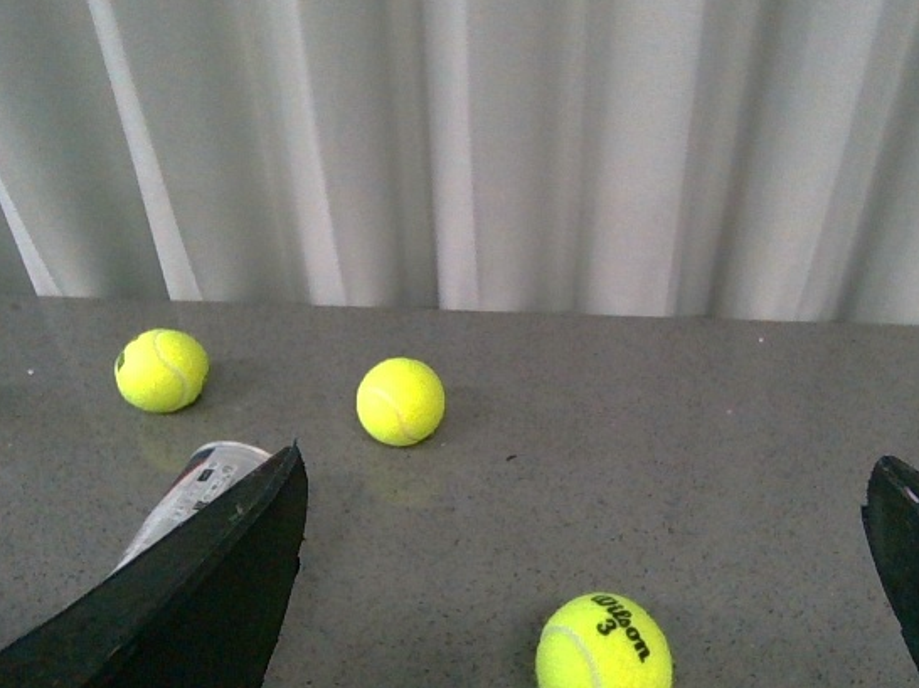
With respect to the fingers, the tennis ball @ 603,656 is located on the right.
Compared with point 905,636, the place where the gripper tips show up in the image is higher.
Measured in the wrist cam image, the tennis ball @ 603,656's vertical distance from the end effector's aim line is 22.4 centimetres down.
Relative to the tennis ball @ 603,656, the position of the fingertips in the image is higher.
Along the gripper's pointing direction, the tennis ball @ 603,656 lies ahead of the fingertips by 11.6 centimetres.
